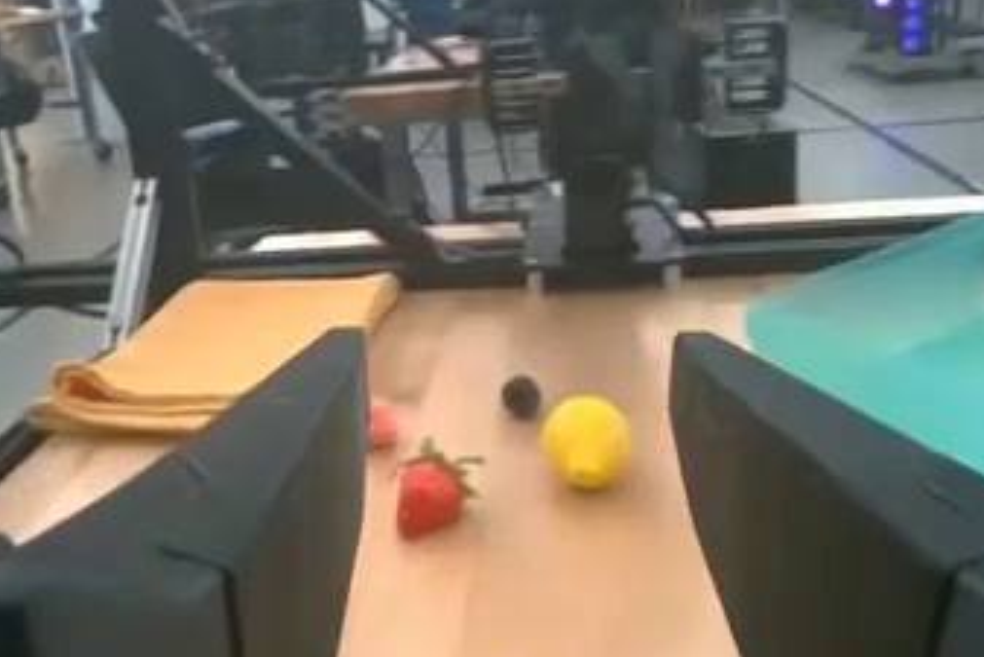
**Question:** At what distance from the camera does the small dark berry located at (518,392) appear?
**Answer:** Roughly 55.4 centimeters

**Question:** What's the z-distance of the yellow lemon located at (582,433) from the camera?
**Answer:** Roughly 46.1 centimeters

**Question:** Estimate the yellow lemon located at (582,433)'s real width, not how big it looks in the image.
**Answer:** Roughly 4.1 centimeters

